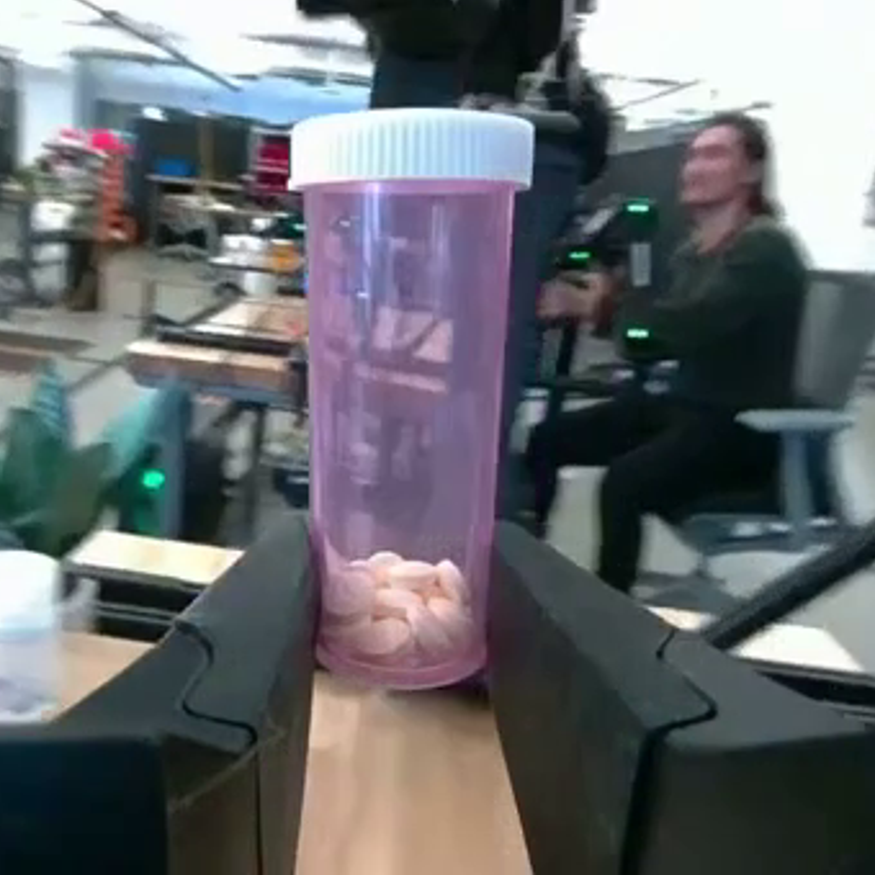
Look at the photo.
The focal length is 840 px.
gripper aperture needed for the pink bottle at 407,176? 22mm
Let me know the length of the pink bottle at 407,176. 64mm
